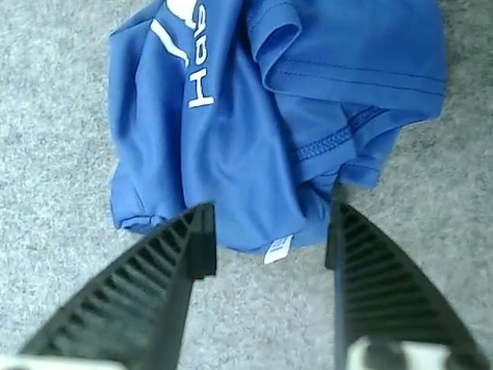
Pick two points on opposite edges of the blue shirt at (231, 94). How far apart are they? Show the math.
Physical size: about 17.8 cm
Opposite edges: (108, 94), (443, 94)
Size in pixels = 443 - 108 = 335 px
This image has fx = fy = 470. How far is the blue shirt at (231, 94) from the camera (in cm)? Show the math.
Depth = focal length * physical size / size in pixels = 470 * 17.8 / 335 = 25.0 cm
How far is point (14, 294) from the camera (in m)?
0.333
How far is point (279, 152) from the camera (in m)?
0.231
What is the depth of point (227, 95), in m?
0.232
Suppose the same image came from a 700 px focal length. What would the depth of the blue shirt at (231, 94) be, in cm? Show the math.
Depth = focal length * physical size / size in pixels = 700 * 17.8 / 335 = 37.2 cm
